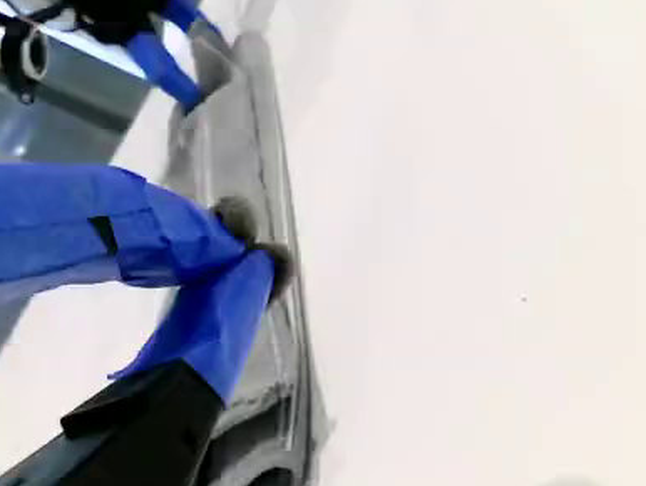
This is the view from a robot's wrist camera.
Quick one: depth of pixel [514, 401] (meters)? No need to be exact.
0.19
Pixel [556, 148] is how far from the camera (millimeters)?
207
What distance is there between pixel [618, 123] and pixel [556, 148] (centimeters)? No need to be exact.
2
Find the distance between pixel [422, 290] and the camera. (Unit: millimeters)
233
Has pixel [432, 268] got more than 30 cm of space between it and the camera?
nope
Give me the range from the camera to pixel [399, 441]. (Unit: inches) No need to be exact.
9
